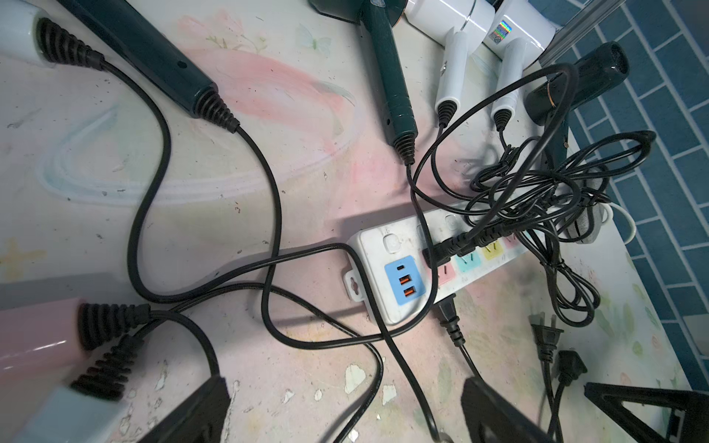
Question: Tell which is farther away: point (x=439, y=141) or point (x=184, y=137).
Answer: point (x=439, y=141)

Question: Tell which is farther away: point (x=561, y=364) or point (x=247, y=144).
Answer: point (x=561, y=364)

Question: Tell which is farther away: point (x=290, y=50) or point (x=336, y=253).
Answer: point (x=290, y=50)

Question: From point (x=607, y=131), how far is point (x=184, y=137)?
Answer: 760 mm

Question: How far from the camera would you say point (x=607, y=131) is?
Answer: 520 mm

